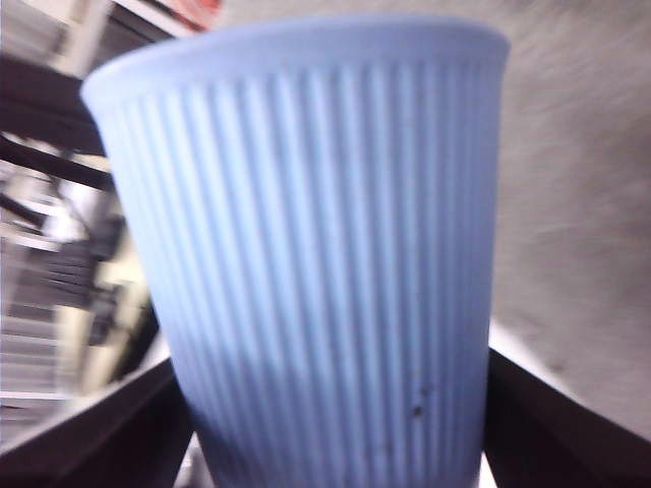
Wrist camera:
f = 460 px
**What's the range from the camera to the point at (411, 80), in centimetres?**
6.3

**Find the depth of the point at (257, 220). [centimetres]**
6.7

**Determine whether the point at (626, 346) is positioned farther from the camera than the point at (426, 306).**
yes

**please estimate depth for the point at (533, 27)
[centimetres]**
31.1

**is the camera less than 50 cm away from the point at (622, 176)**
yes

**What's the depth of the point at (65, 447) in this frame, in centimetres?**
7.4

